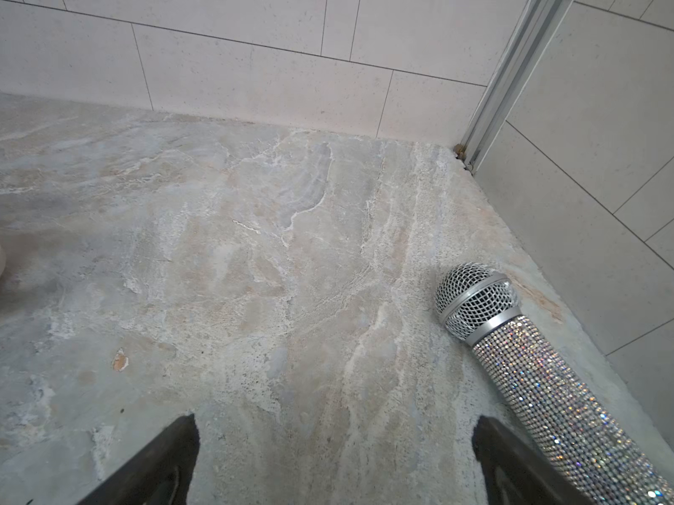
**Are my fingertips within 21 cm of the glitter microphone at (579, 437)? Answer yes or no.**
yes

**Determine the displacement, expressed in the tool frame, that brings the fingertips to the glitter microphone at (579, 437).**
right 12.3 cm; down 4.8 cm; forward 3.1 cm

